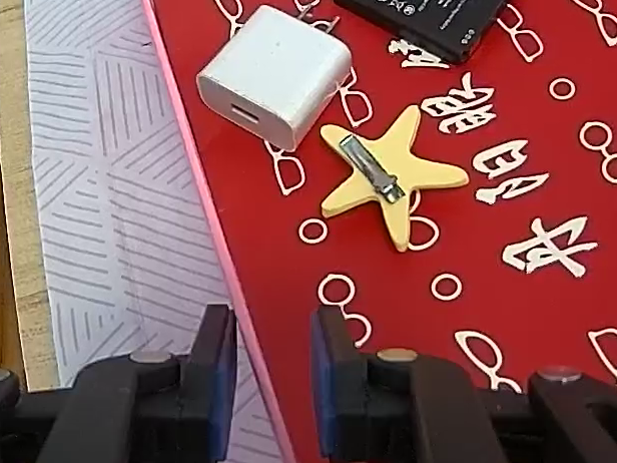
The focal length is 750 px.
(1) Counting items across the picture from one side, which side, left or right, should you count from for the white charger to be counted after the yellow star clip?
Solution: right
(2) To shift the view from the yellow star clip toward the white charger, should the camera pan left or right?
Solution: left
(3) Turn the image a quarter turn anticlockwise: which of the white charger or the yellow star clip is then nearer the left-hand edge?
Solution: the white charger
